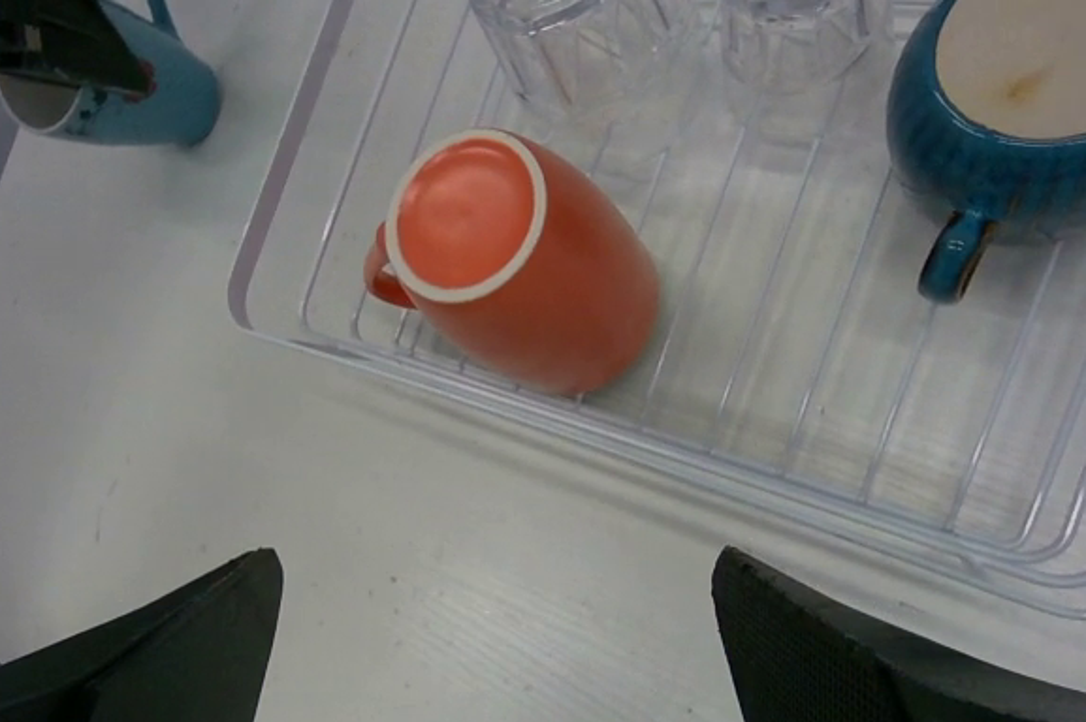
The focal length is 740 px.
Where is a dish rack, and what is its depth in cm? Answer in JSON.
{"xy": [887, 422], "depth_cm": 28.1}
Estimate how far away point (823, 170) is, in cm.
30.7
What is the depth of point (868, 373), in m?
0.289
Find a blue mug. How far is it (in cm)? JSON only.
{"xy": [179, 108], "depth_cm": 44.2}
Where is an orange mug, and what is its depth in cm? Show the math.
Location: (497, 239)
Edges: (465, 352), (582, 174)
Apparent size = sqrt((582 - 465)^2 + (352 - 174)^2) = 213 px
True size ≈ 7.0 cm
Distance = focal length * true size / apparent size = 740 * 7.0 / 213 = 24.3 cm
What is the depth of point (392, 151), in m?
0.410
